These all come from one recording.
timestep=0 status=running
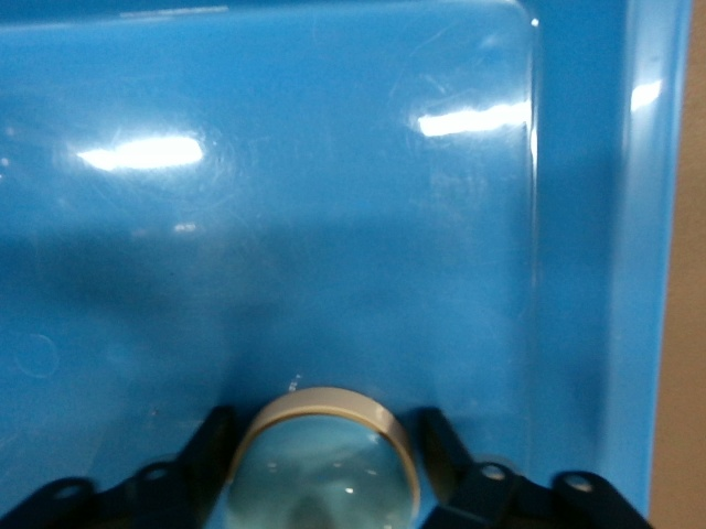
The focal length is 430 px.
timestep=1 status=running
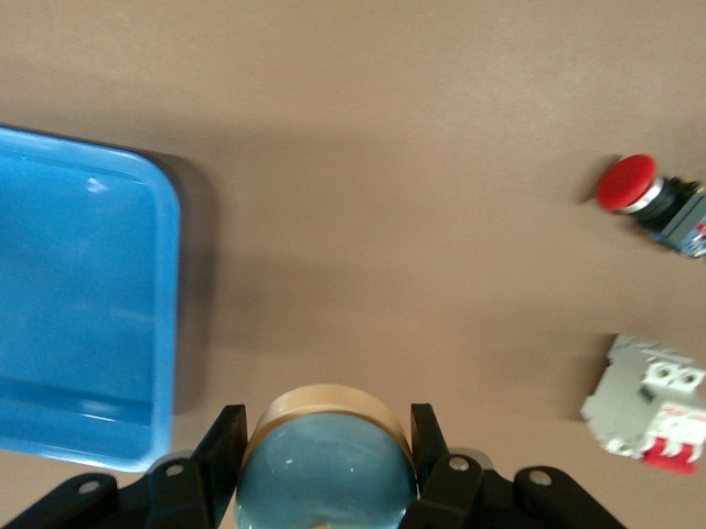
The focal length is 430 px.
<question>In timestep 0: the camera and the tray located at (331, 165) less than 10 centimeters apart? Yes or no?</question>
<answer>No</answer>
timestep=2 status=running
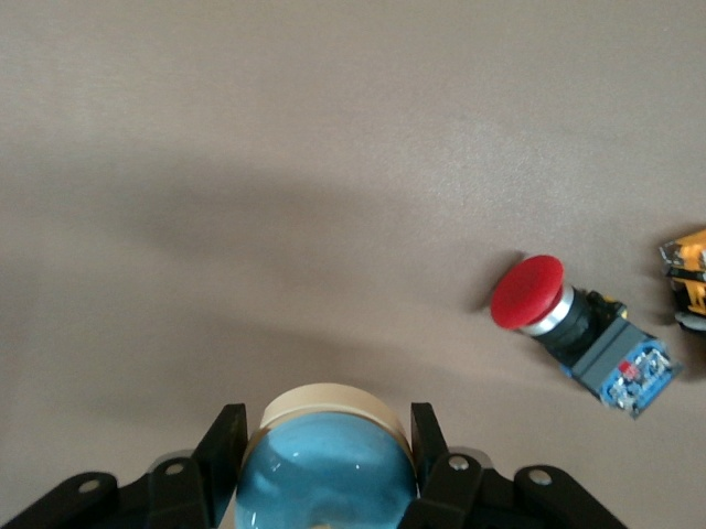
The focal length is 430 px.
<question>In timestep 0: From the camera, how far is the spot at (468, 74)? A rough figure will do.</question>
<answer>Around 13 centimeters.</answer>
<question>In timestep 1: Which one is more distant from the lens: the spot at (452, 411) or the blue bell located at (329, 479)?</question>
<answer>The spot at (452, 411) is farther.</answer>
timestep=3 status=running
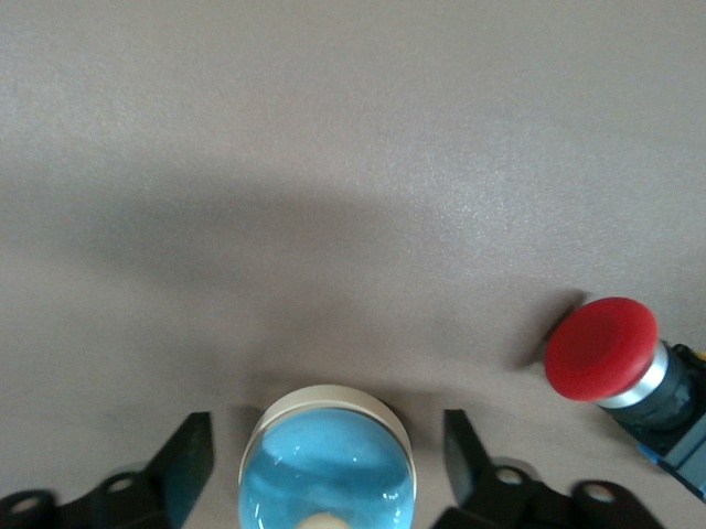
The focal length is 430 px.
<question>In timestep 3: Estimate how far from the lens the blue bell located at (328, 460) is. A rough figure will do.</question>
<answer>Maybe 13 centimeters.</answer>
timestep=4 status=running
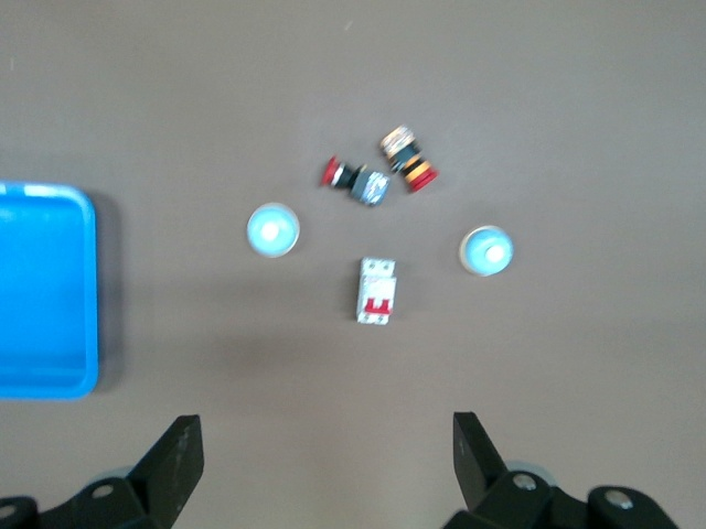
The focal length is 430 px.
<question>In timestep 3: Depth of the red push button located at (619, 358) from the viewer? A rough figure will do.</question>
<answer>The depth is 13 centimeters.</answer>
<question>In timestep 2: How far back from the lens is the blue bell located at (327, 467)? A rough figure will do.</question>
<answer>Depth: 13 centimeters.</answer>
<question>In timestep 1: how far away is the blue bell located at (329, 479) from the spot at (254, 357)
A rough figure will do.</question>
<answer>About 23 centimeters apart.</answer>
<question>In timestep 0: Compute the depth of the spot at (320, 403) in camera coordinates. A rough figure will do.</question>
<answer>14 centimeters or so.</answer>
